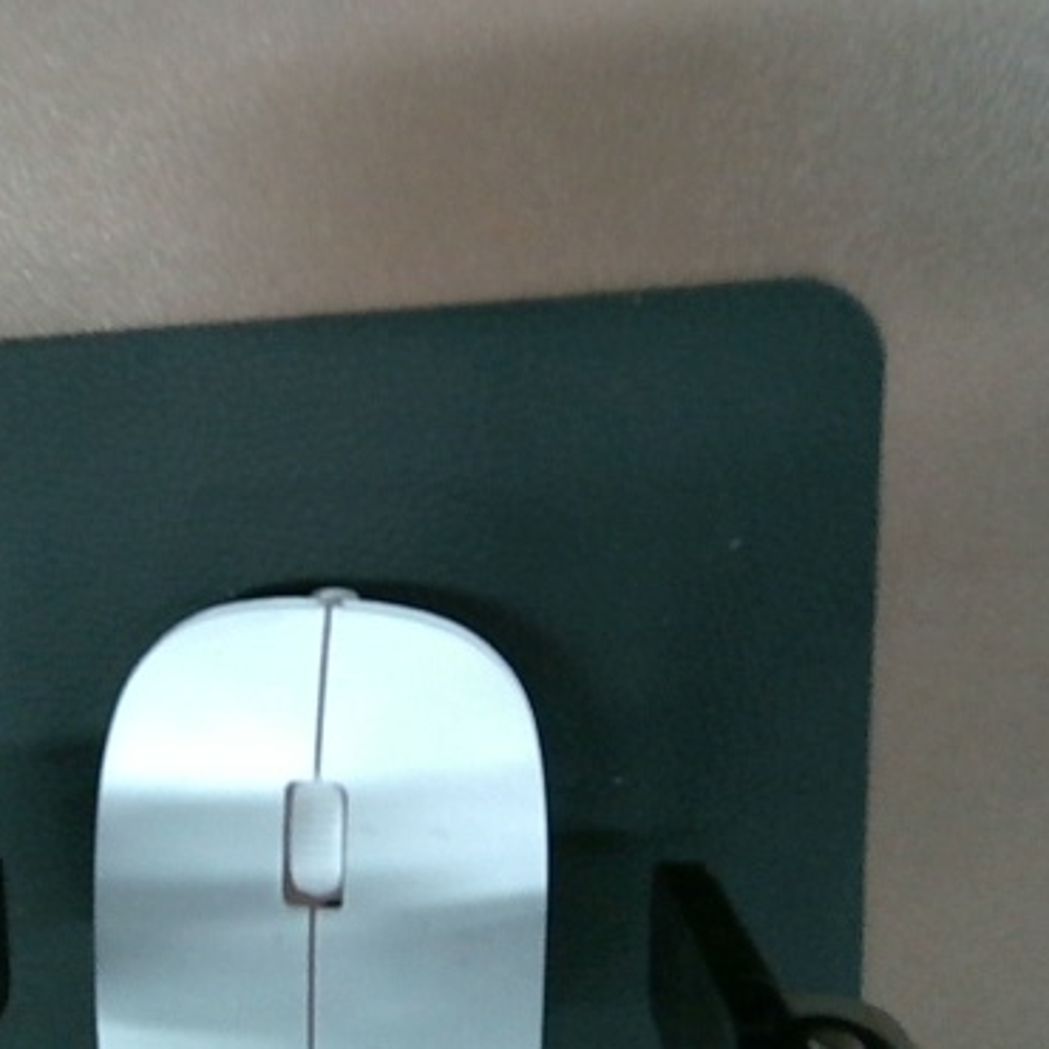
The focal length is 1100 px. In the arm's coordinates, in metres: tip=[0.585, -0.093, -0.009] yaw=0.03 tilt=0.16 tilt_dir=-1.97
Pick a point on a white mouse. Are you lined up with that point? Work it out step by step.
White mouse: pixel (321, 883)
Going straight down, the gripper lands at: (328, 923)
Error right in the picture ≈ 0.004 m
Error up in the picture ≈ 0.023 m
Picture right, in the arm's axes = (cos(yaw), sin(yaw)) = (cos(0.03), sin(0.03)) = (1.000, 0.030)
Picture up, in the arm's axes = (-sin(yaw), cos(yaw)) = (-0.030, 1.000)
Move = error right * picture right + error up * picture up = 0.004 * (1.000, 0.030) + 0.023 * (-0.030, 1.000) = (0.003, 0.023) m
Goal = tip + move = (0.585, -0.093) + (0.003, 0.023) = (0.588, -0.070) m
Distance to move = sqrt(0.003^2 + 0.023^2) = 0.023 m
Lined up (within 0.02 m)? 0.023 >= 0.02, so no
